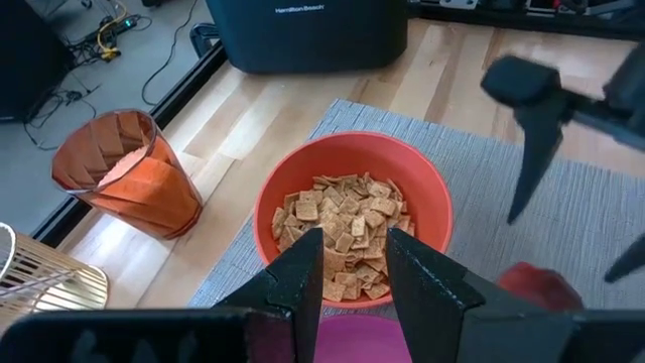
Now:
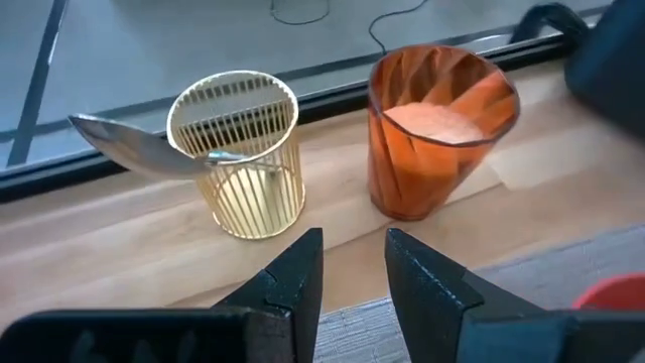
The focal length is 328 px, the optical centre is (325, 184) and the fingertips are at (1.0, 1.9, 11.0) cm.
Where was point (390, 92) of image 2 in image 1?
[92, 174]
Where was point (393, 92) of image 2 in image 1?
[96, 171]
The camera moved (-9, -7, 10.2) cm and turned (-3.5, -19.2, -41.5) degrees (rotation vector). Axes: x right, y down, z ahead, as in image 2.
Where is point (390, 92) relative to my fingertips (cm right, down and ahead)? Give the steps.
Match in image 1: (92, 174)
Lens distortion: small
Corrected for the turn = (92, 174) rotated by (3.5, 19.2, 41.5) degrees = (280, 60)
Disparity in x = 280 - 390 = -110 px
Pixels from centre = 280 - 325 = -45 px
Depth = (focal length * move right - pixels from centre * move ahead) / disparity = (328 * (-9) - (-45) * 10.2) / (-110) = (-2952 - (-459)) / (-110) = -2493 / (-110) = 22.7 cm
Right of the camera = (x - centre x) * depth / focal length = (390 - 325) * 22.7 / 328 = 4.5 cm
Down from the camera = (y - centre y) * depth / focal length = (92 - 184) * 22.7 / 328 = -6.4 cm
From the fingertips = (right, down, depth) - fingertips = (4.5, -6.4, 22.7) - (1.0, 1.9, 11.0) = (3.5, -8.3, 11.7) cm
Between the fingers? no
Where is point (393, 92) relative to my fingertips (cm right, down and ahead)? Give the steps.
Match in image 1: (96, 171)
Lens distortion: small
Corrected for the turn = (96, 171) rotated by (3.5, 19.2, 41.5) degrees = (284, 60)
Disparity in x = 284 - 393 = -109 px
Pixels from centre = 284 - 325 = -41 px
Depth = (focal length * move right - pixels from centre * move ahead) / disparity = (328 * (-9) - (-41) * 10.2) / (-109) = (-2952 - (-418.2)) / (-109) = -2533.8 / (-109) = 23.2 cm
Right of the camera = (x - centre x) * depth / focal length = (393 - 325) * 23.2 / 328 = 4.8 cm
Down from the camera = (y - centre y) * depth / focal length = (92 - 184) * 23.2 / 328 = -6.5 cm
From the fingertips = (right, down, depth) - fingertips = (4.8, -6.5, 23.2) - (1.0, 1.9, 11.0) = (3.8, -8.4, 12.2) cm
Between the fingers? no
